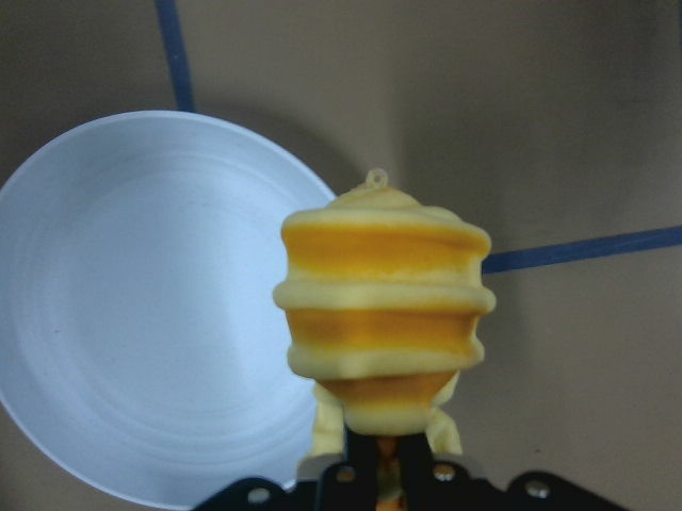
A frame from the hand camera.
[INFO] farther one between pixel (404, 257) and pixel (611, 26): pixel (611, 26)
[INFO] depth at pixel (529, 179) (cm): 24.7
[INFO] pixel (93, 67) z distance from camera (cm): 24.2
[INFO] pixel (225, 164) range from camera (cm): 24.2
[INFO] measured depth of pixel (509, 137) (cm): 24.3
